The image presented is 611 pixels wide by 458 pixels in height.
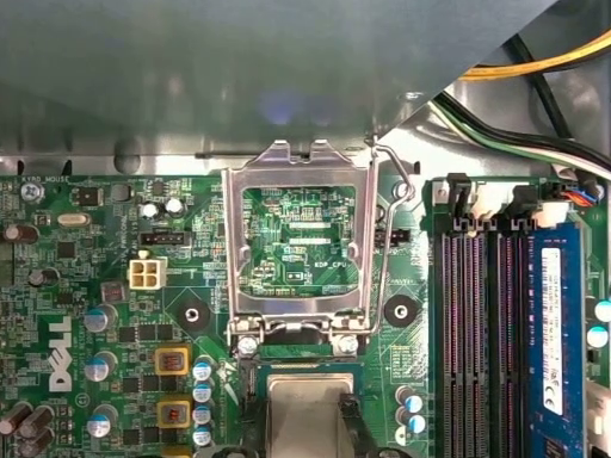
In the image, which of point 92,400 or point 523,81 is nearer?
point 92,400

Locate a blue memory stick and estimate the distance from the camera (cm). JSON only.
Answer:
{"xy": [559, 348], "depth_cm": 15.6}

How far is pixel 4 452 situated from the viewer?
0.157 meters

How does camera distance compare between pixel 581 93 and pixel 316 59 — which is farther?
pixel 581 93

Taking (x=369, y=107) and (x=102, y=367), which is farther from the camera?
(x=102, y=367)

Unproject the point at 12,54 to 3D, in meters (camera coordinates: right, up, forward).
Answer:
(-0.050, 0.030, 0.077)

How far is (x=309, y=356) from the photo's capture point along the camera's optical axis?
168 millimetres

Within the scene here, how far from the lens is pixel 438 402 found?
0.175m

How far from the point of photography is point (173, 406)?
0.520 feet

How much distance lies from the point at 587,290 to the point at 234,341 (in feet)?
0.439

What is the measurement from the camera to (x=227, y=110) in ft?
0.379

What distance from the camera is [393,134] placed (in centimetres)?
18.5

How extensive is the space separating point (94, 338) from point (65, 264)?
28mm

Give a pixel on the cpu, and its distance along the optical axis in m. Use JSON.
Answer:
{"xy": [306, 433], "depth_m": 0.163}

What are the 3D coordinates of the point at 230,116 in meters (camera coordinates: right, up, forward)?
(-0.019, 0.029, 0.121)

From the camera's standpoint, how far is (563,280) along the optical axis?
15.5 cm

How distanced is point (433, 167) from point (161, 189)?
10.3 cm

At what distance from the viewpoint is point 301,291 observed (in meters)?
0.172

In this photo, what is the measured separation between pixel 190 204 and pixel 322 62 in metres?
0.096
